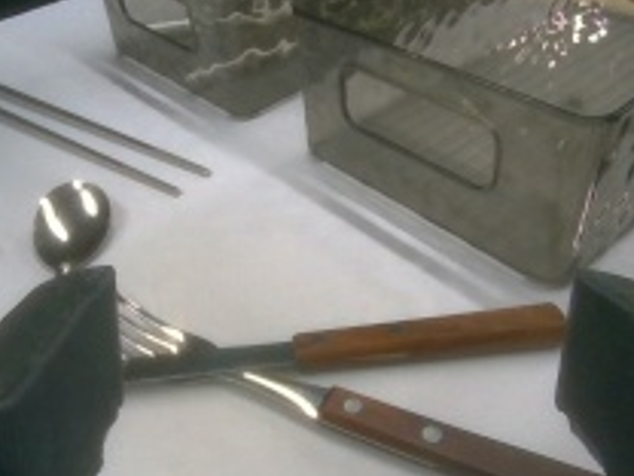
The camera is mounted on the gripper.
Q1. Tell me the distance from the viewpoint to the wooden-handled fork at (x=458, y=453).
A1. 200 millimeters.

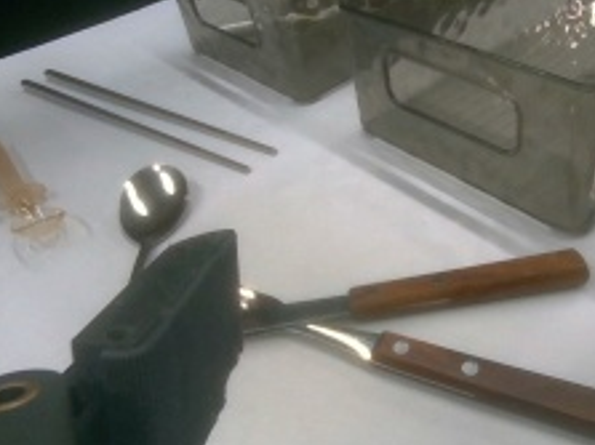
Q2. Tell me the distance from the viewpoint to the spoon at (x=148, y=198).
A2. 314 millimeters.

